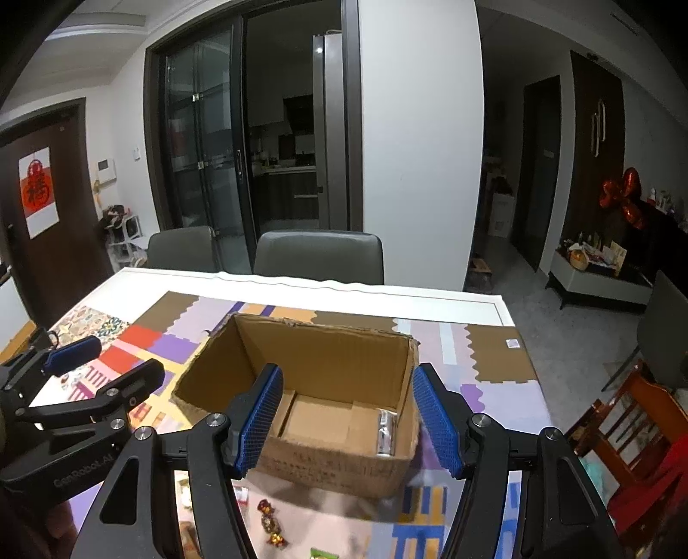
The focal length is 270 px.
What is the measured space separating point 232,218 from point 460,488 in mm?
1836

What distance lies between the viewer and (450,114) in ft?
3.147

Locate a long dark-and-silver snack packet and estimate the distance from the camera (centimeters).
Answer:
[385,430], 30.9 centimeters

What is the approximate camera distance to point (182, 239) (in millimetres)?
852

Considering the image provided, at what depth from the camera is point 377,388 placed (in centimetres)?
33.6

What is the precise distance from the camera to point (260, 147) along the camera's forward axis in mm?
3302

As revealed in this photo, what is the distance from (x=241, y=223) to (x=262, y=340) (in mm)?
1543

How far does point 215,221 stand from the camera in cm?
166.5

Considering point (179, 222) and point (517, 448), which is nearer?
point (517, 448)

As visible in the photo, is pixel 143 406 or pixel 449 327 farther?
pixel 449 327

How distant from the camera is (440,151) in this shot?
1.071 m

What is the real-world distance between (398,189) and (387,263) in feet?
1.368

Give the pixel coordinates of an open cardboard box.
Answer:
(327, 352)

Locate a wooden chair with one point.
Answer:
(636, 413)

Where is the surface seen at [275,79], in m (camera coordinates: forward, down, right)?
(2.539, -2.858, -0.957)

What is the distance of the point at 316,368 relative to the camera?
338 mm

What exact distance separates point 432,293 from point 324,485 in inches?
20.07

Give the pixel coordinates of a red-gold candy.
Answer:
(269, 520)

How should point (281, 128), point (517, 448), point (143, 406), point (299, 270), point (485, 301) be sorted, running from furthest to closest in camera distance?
point (281, 128) → point (299, 270) → point (485, 301) → point (143, 406) → point (517, 448)

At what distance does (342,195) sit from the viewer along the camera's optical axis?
141.1 centimetres

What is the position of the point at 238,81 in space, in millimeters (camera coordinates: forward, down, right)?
(1072, -1262, -642)
